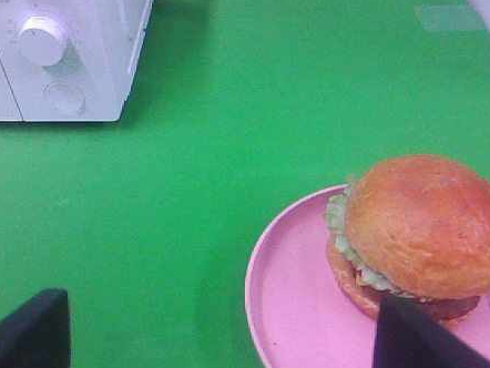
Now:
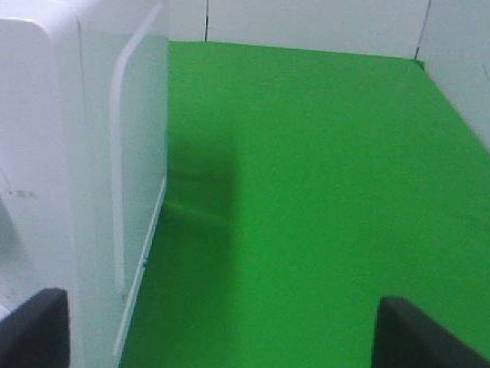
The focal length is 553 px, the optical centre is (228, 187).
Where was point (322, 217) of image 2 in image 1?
out of view
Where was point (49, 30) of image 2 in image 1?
out of view
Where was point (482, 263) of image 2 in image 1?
[395, 13]
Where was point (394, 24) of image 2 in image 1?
out of view
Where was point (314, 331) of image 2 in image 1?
[263, 65]
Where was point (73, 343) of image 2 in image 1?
on the gripper
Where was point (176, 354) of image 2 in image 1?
[170, 82]
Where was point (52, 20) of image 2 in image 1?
out of view
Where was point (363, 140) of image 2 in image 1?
out of view
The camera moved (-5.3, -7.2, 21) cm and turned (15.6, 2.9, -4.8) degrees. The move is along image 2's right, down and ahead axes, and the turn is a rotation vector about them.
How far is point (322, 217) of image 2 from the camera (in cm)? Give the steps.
Same point in image 1: out of view, so can't triangulate
Depth ≈ 54.6 cm
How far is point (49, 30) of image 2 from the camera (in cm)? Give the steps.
Same point in image 1: out of view, so can't triangulate
Depth ≈ 19.2 cm
